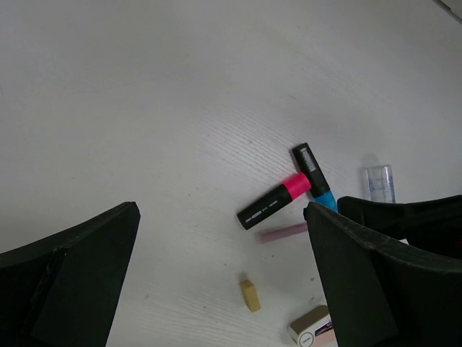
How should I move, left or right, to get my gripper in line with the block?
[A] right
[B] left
A
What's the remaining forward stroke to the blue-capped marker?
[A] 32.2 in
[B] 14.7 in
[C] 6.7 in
C
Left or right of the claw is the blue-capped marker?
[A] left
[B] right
B
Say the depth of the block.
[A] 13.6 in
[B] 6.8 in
A
